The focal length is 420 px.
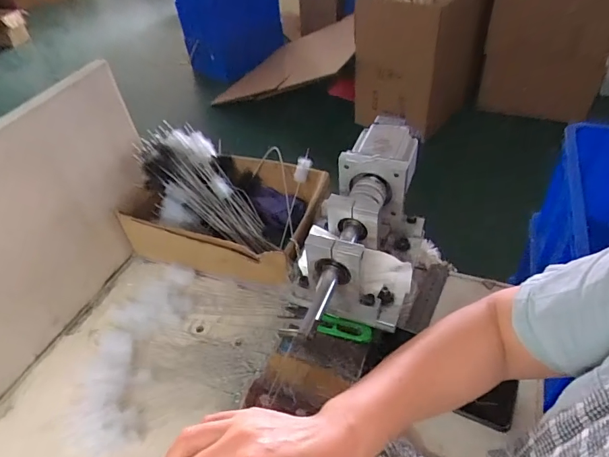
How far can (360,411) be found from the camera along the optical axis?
31.1 cm

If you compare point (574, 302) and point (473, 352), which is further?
point (473, 352)

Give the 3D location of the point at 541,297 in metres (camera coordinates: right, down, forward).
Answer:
(0.185, 0.054, 0.330)

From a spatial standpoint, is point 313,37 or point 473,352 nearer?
point 473,352

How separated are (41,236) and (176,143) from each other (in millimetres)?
236

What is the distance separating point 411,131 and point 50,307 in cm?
54.5

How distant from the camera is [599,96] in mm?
2022

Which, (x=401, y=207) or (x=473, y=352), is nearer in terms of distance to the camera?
(x=473, y=352)

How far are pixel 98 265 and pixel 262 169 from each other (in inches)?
11.57

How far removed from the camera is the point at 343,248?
431 mm

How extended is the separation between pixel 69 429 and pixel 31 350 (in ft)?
0.47

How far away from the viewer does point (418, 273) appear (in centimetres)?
61.4

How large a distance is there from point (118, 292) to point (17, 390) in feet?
0.55

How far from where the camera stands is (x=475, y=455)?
1.437 feet

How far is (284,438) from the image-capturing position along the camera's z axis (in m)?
0.28

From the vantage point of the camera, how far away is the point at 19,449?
0.46 meters

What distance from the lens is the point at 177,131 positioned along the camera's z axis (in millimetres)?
682

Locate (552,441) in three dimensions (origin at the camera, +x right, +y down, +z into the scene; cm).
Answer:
(16.2, 13.9, 27.7)

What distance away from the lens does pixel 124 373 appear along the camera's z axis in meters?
0.52

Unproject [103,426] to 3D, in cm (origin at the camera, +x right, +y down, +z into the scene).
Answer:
(-22.8, 22.4, 48.0)

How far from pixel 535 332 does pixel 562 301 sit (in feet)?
0.10

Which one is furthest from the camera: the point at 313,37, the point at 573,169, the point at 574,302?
the point at 313,37

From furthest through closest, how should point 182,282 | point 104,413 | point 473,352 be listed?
point 182,282, point 104,413, point 473,352
